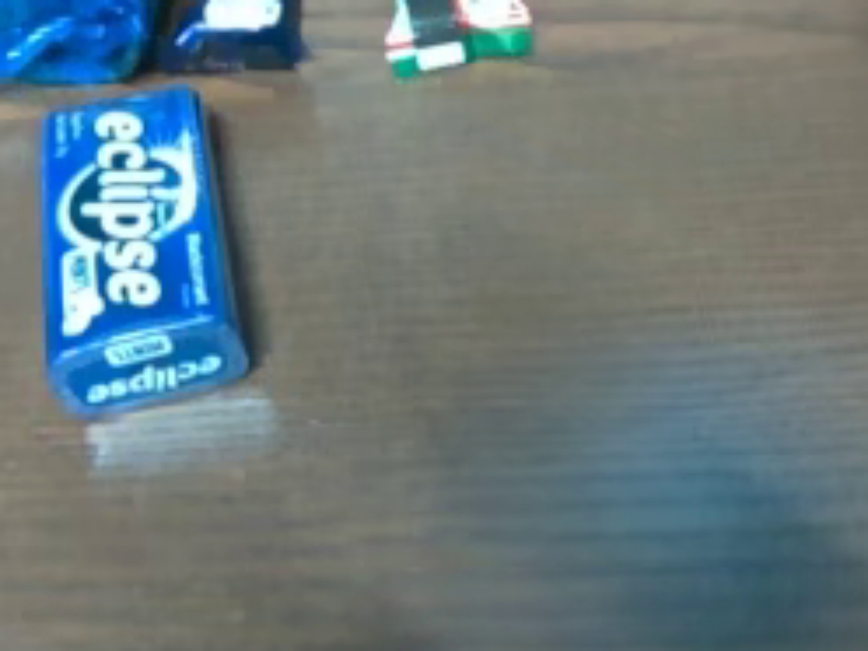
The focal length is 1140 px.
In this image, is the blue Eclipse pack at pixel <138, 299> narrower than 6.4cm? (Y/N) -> Y
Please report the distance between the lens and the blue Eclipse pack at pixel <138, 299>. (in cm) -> 23.6cm
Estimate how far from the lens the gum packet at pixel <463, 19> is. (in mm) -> 303mm
